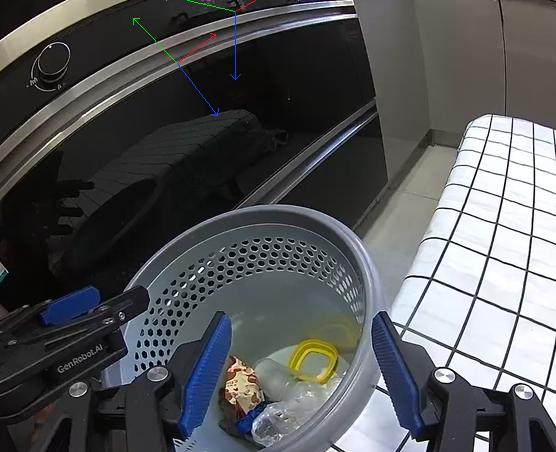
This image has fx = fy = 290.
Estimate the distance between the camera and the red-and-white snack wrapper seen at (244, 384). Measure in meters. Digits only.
0.341
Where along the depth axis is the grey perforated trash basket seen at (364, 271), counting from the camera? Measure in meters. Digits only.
0.199
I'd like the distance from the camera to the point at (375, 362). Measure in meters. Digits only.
0.151
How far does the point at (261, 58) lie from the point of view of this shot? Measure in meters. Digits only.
0.424
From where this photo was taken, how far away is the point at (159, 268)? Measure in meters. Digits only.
0.306
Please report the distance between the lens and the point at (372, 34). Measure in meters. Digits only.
0.631
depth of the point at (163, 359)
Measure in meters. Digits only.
0.287
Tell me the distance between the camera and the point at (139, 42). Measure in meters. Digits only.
0.281
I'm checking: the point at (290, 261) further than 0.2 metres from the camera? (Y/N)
Y
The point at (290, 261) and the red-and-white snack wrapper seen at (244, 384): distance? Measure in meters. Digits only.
0.181
